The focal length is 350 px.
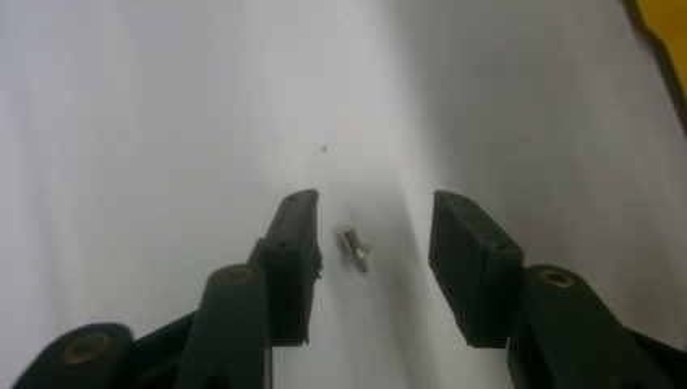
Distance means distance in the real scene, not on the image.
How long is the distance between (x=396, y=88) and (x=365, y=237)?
5.5 centimetres

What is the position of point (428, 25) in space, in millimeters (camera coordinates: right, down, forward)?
(32, -64, 132)

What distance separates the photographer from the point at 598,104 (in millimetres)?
133

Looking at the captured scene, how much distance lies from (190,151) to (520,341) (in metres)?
0.111

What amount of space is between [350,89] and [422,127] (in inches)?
1.15

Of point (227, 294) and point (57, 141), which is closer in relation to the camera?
point (227, 294)

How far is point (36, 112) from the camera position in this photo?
0.120 meters

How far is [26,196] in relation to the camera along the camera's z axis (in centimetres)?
11.7

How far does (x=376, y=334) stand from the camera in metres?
0.118

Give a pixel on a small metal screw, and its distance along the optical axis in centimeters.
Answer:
(354,248), 11.8 centimeters

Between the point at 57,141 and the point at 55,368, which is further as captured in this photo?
the point at 57,141

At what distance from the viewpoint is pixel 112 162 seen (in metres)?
0.120

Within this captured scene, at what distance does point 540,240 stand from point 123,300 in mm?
144

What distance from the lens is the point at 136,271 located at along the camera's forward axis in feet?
0.381

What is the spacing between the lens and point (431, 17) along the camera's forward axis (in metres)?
0.133

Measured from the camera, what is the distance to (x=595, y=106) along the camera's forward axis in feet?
0.437

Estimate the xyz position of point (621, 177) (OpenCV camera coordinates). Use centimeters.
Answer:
(10.4, -0.6, 13.1)

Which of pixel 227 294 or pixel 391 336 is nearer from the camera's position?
pixel 227 294
